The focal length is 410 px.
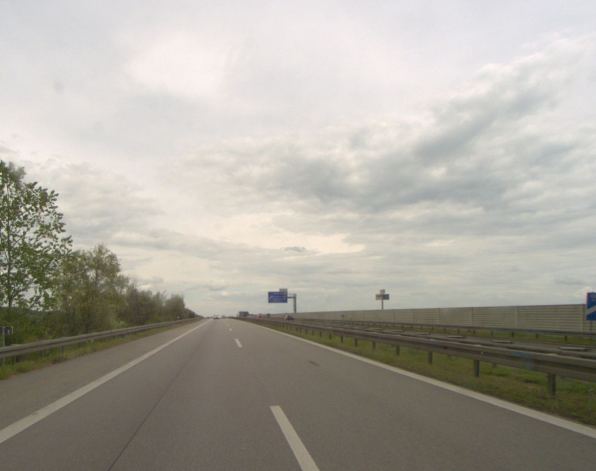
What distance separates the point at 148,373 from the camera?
10565 mm

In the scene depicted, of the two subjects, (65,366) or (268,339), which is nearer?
(65,366)

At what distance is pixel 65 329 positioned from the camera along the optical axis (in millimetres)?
25028

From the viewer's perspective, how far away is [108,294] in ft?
88.1

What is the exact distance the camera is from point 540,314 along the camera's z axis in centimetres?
2895

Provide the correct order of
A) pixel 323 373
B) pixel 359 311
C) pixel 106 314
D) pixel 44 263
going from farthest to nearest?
pixel 359 311 → pixel 106 314 → pixel 44 263 → pixel 323 373

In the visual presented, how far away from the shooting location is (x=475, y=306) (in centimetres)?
3548

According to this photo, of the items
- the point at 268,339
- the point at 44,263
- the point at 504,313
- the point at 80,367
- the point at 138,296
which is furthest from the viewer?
the point at 138,296

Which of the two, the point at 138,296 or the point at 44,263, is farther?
the point at 138,296

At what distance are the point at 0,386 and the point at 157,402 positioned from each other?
15.7 ft

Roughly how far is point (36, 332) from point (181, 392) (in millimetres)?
15455

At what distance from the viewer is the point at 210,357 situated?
14266 millimetres

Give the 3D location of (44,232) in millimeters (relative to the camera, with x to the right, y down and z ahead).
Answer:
(-12688, -380, 18719)

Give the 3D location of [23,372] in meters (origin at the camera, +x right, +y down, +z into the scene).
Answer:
(-7.49, 3.60, 9.47)

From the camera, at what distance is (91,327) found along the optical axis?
26.1 meters

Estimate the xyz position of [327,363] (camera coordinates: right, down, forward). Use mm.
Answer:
(828, 3847, 12281)

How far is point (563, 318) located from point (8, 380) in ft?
95.8

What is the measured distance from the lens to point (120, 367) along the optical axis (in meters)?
11.6

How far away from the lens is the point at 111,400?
6.92 meters

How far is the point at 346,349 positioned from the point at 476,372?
601 centimetres

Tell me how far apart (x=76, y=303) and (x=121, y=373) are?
1884cm

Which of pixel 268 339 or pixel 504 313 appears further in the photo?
pixel 504 313

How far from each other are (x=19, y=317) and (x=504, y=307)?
31.5m
